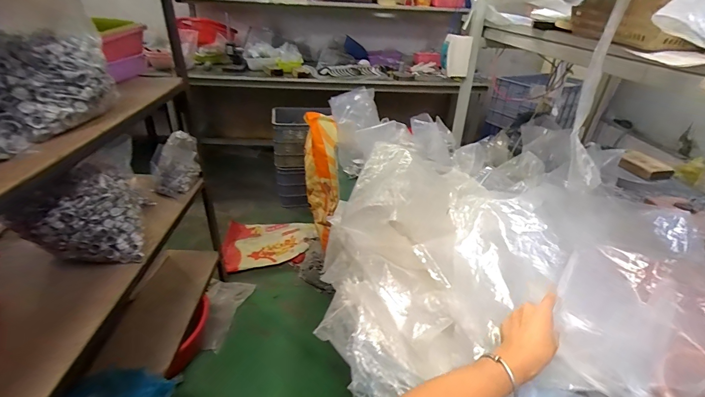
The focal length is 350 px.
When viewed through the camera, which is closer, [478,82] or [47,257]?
[47,257]

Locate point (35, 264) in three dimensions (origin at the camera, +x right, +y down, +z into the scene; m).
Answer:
(-0.963, 0.201, 1.062)

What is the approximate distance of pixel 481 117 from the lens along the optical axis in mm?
2412

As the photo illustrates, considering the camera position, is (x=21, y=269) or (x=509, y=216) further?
(x=21, y=269)

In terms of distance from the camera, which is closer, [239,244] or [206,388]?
[206,388]

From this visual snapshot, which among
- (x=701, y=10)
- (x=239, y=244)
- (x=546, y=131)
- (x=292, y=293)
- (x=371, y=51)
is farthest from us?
(x=371, y=51)

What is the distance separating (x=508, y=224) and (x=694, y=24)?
1.195 feet

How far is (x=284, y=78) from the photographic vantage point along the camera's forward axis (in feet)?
7.288

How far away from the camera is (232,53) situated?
2.092 m

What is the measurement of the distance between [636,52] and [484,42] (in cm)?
64.0

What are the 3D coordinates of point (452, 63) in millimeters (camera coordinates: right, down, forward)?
(324, -437, 1133)

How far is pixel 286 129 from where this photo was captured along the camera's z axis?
6.837 feet

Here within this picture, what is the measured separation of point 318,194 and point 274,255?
17.80 inches

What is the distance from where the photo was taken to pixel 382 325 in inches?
24.17

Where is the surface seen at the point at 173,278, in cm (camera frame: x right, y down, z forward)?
(-71.1, 31.7, 138.9)

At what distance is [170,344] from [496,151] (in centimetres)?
126.3

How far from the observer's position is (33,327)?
74.0 cm

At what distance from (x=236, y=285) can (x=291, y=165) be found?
0.804 metres

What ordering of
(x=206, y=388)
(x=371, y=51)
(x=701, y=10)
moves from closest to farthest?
(x=701, y=10), (x=206, y=388), (x=371, y=51)

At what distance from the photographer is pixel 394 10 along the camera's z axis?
244.6cm

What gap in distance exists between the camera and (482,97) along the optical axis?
233.4cm

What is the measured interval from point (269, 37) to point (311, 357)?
1988 mm

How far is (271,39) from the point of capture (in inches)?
91.68
